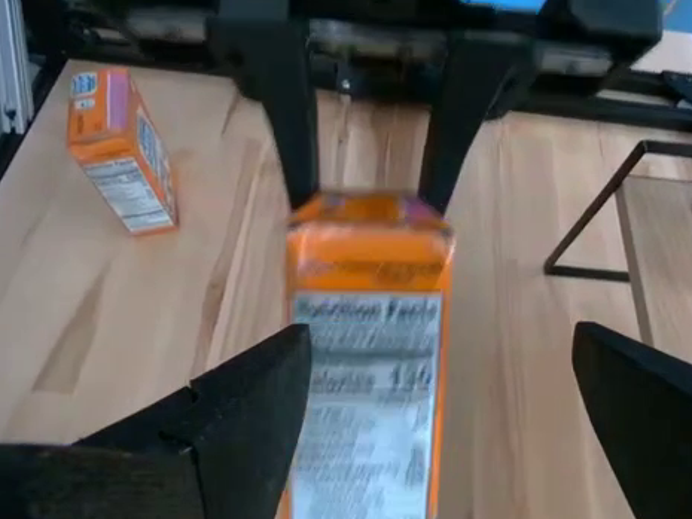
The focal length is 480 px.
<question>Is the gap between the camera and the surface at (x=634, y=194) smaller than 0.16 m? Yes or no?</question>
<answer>No</answer>
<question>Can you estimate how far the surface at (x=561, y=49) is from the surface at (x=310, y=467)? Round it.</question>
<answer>It's about 0.16 m.</answer>
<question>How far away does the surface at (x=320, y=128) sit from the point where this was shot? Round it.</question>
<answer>About 0.52 m from the camera.</answer>
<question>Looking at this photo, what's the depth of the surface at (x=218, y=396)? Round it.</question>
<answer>I'd estimate 0.07 m.</answer>
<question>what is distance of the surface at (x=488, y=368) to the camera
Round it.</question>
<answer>Somewhere near 0.40 m.</answer>
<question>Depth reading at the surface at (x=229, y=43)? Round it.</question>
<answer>0.15 m from the camera.</answer>
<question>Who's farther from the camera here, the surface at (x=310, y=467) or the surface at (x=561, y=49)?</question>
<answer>The more distant is the surface at (x=561, y=49).</answer>
